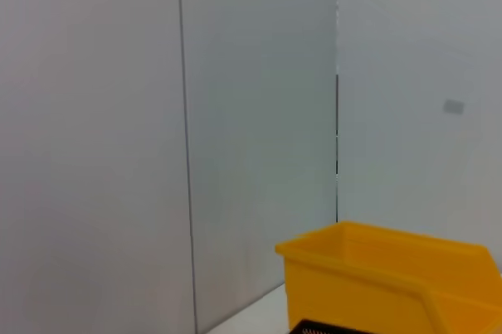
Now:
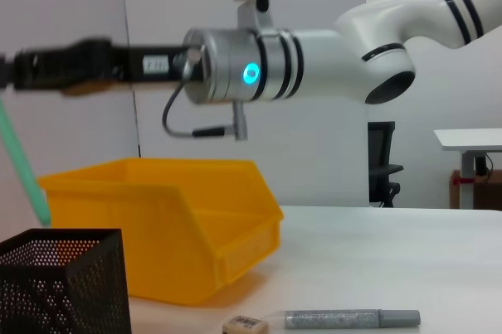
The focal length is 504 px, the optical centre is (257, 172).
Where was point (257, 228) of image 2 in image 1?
[493, 323]
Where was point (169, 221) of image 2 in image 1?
[410, 312]
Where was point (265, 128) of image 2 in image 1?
[474, 189]
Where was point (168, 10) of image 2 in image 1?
[380, 67]
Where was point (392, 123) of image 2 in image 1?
out of view
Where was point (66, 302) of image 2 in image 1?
out of view
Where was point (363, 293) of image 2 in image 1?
out of view
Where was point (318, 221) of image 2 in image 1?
out of view
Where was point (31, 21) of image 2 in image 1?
[269, 91]
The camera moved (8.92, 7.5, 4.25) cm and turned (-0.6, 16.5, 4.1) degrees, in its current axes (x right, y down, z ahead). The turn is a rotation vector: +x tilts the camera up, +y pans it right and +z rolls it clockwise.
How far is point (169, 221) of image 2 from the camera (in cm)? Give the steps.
Match in image 1: (410, 312)
Lens distortion: small
With the camera's turn undone = (410, 312) rotated by (0.6, -16.5, -4.1) degrees = (269, 294)
Shift in x = 269 - 169 = 100 px
Pixels from centre = 269 - 257 = 12 px
Depth = (focal length * move right - pixels from centre * move ahead) / shift = (504 * 8.92 - 12 * 4.25) / 100 = (4495.68 - 51) / 100 = 4444.68 / 100 = 44.4 cm
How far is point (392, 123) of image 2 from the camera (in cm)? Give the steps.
Match in image 1: out of view, so can't triangulate
Estimated depth ~ 182.5 cm
